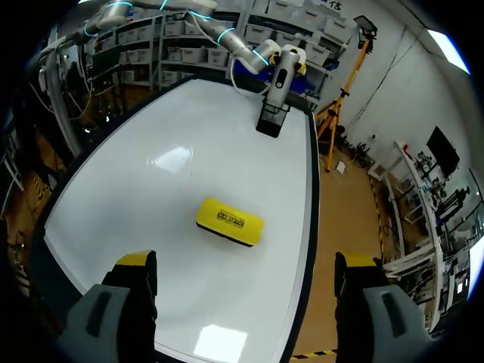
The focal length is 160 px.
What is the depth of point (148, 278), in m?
0.06
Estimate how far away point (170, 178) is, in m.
0.30
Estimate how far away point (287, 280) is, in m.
0.24
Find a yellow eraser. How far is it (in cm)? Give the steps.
Location: (232, 223)
Endpoints: (199, 210), (260, 235)
Span in pixels = sqrt((260 - 199)^2 + (235 - 210)^2) = 66 px
True span ≈ 10.9 cm
Distance from the camera = focal length * true span / span in pixels = 160 * 10.9 / 66 = 26.4 cm
